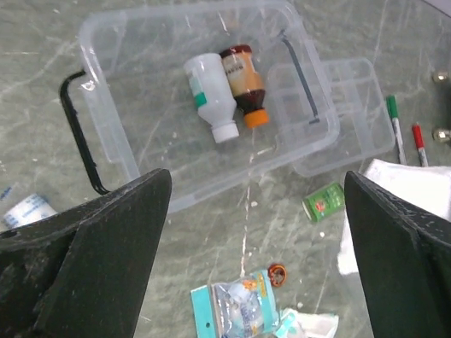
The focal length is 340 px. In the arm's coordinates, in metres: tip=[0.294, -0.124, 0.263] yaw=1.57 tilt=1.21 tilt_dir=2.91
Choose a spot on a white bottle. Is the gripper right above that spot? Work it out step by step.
White bottle: at (214, 101)
Where the gripper would land: (186, 203)
Gap right in the picture ≈ 0.045 m
Gap up in the picture ≈ 0.121 m
Picture right, in the arm's axes = (cos(yaw), sin(yaw)) = (cos(1.57), sin(1.57)) = (0.001, 1.000)
Picture up, in the arm's axes = (-sin(yaw), cos(yaw)) = (-1.000, 0.001)
Move = gap right × picture right + gap up × picture up = 0.045 × (0.001, 1.000) + 0.121 × (-1.000, 0.001) = (-0.121, 0.045) m
Target = tip + move = (0.294, -0.124) + (-0.121, 0.045) = (0.173, -0.079) m
Distance to move = √((-0.121)² + 0.045²) = 0.129 m
Lined up (within 0.02 m)? 0.129 ≥ 0.02, so no
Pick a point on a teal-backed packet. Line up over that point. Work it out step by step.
Teal-backed packet: at (235, 311)
Where the gripper would land: (186, 203)
Gap right in the picture ≈ 0.094 m
Gap up in the picture ≈ -0.105 m
Picture right, in the arm's axes = (cos(yaw), sin(yaw)) = (cos(1.57), sin(1.57)) = (0.001, 1.000)
Picture up, in the arm's axes = (-sin(yaw), cos(yaw)) = (-1.000, 0.001)
Move = gap right × picture right + gap up × picture up = 0.094 × (0.001, 1.000) + (-0.105) × (-1.000, 0.001) = (0.105, 0.094) m
Target = tip + move = (0.294, -0.124) + (0.105, 0.094) = (0.399, -0.030) m
Distance to move = √(0.105² + 0.094²) = 0.141 m
Lined up before the move (within 0.02 m)? 0.141 ≥ 0.02, so no
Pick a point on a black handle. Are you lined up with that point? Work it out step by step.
Black handle: at (70, 111)
Where the gripper would land: (186, 203)
Gap right in the picture ≈ -0.091 m
Gap up in the picture ≈ 0.077 m
Picture right, in the arm's axes = (cos(yaw), sin(yaw)) = (cos(1.57), sin(1.57)) = (0.001, 1.000)
Picture up, in the arm's axes = (-sin(yaw), cos(yaw)) = (-1.000, 0.001)
Move = gap right × picture right + gap up × picture up = -0.091 × (0.001, 1.000) + 0.077 × (-1.000, 0.001) = (-0.077, -0.091) m
Target = tip + move = (0.294, -0.124) + (-0.077, -0.091) = (0.217, -0.215) m
Distance to move = √((-0.077)² + (-0.091)²) = 0.119 m
Lined up (within 0.02 m)? 0.119 ≥ 0.02, so no
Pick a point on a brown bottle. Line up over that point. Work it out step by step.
Brown bottle: at (247, 85)
Where the gripper would land: (186, 203)
Gap right in the picture ≈ 0.083 m
Gap up in the picture ≈ 0.148 m
Picture right, in the arm's axes = (cos(yaw), sin(yaw)) = (cos(1.57), sin(1.57)) = (0.001, 1.000)
Picture up, in the arm's axes = (-sin(yaw), cos(yaw)) = (-1.000, 0.001)
Move = gap right × picture right + gap up × picture up = 0.083 × (0.001, 1.000) + 0.148 × (-1.000, 0.001) = (-0.148, 0.083) m
Target = tip + move = (0.294, -0.124) + (-0.148, 0.083) = (0.146, -0.041) m
Distance to move = √((-0.148)² + 0.083²) = 0.170 m
Lined up before the move (within 0.02 m)? 0.170 ≥ 0.02, so no
